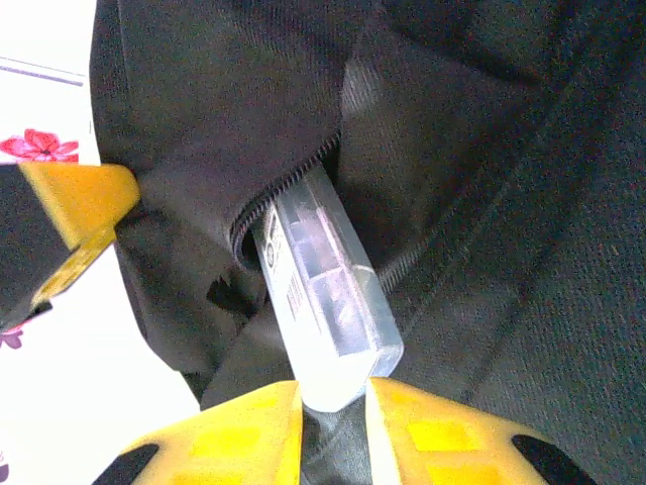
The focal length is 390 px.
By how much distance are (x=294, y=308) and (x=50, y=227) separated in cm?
9.9

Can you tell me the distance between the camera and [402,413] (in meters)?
0.072

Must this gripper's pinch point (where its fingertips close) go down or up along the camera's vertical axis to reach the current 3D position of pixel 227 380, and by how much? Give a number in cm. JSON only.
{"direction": "down", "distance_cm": 2.9}

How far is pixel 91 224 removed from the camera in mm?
149

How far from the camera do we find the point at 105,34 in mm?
144

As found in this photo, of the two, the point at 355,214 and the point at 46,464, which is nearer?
the point at 355,214

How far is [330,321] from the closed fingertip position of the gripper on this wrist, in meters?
0.018

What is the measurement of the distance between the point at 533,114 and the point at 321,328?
7.4cm

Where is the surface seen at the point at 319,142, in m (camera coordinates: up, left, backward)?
(0.028, 0.002, -0.110)

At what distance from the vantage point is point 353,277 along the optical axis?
100 mm

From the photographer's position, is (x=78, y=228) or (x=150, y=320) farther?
(x=150, y=320)

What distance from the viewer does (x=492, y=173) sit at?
0.343ft

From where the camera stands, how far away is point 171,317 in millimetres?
184

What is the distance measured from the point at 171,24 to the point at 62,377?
65.3 cm

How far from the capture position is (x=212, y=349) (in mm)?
190

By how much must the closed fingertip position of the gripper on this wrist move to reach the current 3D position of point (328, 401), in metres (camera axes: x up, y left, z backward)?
(-0.007, 0.001, -0.014)

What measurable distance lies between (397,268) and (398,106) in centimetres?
4.9

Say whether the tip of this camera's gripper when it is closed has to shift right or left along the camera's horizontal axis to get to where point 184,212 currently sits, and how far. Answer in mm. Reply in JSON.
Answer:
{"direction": "left", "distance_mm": 52}

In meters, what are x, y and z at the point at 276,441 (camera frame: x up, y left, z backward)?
(-0.032, 0.008, -0.064)

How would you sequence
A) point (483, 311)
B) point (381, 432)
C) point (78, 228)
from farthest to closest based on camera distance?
point (78, 228), point (483, 311), point (381, 432)

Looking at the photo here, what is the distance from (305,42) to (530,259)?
0.084 m

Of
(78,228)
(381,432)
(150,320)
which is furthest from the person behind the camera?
(150,320)

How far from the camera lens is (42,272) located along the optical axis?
142 millimetres

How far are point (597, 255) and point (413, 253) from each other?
4.6 centimetres

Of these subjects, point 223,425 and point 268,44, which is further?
point 268,44

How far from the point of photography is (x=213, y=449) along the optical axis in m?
0.069

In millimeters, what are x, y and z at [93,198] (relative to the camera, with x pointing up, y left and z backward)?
(17, 91, -152)
